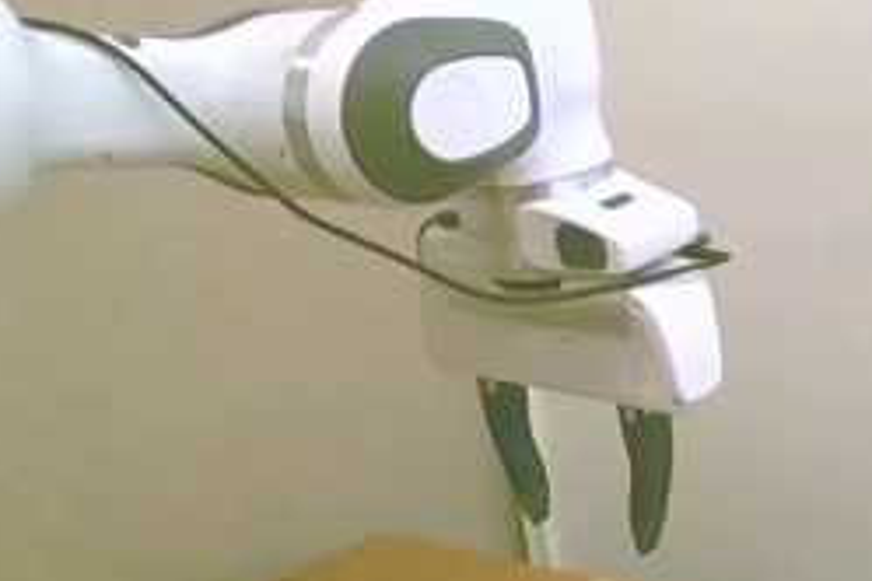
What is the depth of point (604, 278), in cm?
69.4
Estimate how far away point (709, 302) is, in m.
0.706
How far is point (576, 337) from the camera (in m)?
0.738
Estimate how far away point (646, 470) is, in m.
0.753
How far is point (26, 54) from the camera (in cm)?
49.9
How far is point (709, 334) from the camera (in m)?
0.706
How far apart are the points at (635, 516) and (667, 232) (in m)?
0.172
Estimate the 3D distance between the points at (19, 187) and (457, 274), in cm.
30.7
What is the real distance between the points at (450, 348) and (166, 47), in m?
0.242
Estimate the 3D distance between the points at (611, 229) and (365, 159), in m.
0.131
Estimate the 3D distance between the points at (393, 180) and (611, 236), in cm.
11.5
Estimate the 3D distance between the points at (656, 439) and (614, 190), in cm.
13.8
